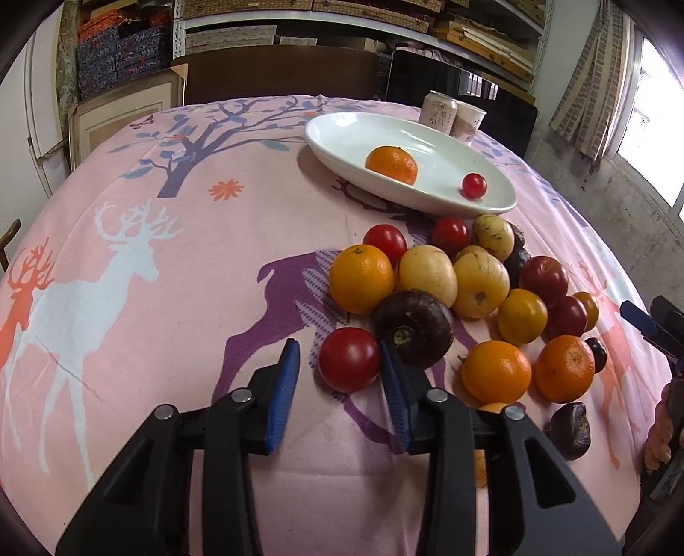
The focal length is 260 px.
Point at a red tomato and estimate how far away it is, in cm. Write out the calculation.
Pixel: (349, 359)
Edges: (348, 326), (348, 394)
Span in pixels = 394 - 326 = 68 px
Physical span ≈ 3.1 cm
Distance from the camera = focal length · physical span / span in pixels = 260 · 3.1 / 68 = 11.9 cm
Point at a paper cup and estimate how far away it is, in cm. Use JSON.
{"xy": [468, 122], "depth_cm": 39.5}
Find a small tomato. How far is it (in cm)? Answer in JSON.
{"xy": [473, 185], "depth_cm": 24.5}
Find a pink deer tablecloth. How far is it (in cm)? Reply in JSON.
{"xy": [128, 278], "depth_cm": 13.8}
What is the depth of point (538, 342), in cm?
15.4
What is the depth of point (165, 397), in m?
0.10
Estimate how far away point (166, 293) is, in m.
0.14
